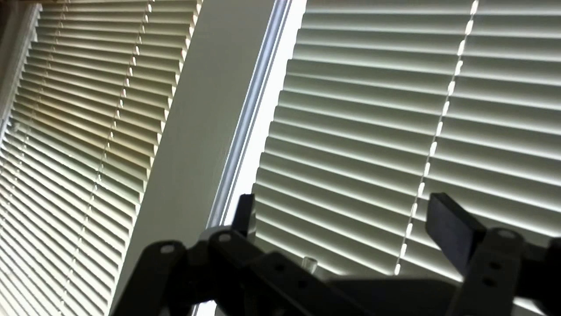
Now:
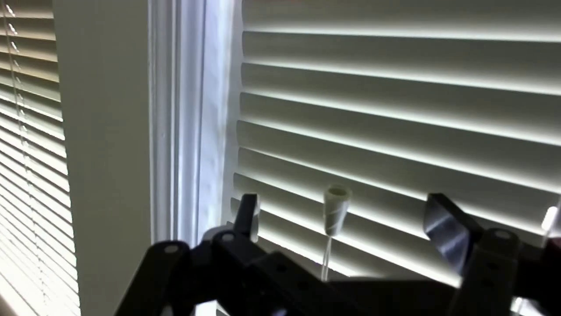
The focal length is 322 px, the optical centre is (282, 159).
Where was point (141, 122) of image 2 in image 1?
[205, 205]
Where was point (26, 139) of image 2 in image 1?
[95, 195]
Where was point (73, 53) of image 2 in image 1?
[169, 156]
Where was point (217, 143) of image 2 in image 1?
hidden
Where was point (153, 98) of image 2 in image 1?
[217, 194]
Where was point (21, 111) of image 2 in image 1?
[98, 176]
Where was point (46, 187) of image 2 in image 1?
[96, 232]
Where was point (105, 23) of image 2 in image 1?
[198, 148]
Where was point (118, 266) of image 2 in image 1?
hidden
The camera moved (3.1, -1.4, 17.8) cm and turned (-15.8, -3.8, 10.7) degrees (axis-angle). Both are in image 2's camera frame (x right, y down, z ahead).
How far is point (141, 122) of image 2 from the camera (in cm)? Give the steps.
Match in image 1: (205, 205)
Lens distortion: small
Corrected for the turn = (205, 205) rotated by (15.8, 3.8, -10.7) degrees = (229, 127)
Shift in x = 229 - 141 = 88 px
Pixels from centre = 229 - 282 = -53 px
Depth = (focal length * move right - pixels from centre * move ahead) / shift = (322 * 3.1 - (-53) * 17.8) / 88 = (998.2 - (-943.4)) / 88 = 1941.6 / 88 = 22.1 cm
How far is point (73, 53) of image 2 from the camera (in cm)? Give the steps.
Match in image 1: (169, 156)
Lens distortion: small
Corrected for the turn = (169, 156) rotated by (15.8, 3.8, -10.7) degrees = (182, 86)
Shift in x = 182 - 73 = 109 px
Pixels from centre = 182 - 282 = -100 px
Depth = (focal length * move right - pixels from centre * move ahead) / shift = (322 * 3.1 - (-100) * 17.8) / 109 = (998.2 - (-1780)) / 109 = 2778.2 / 109 = 25.5 cm
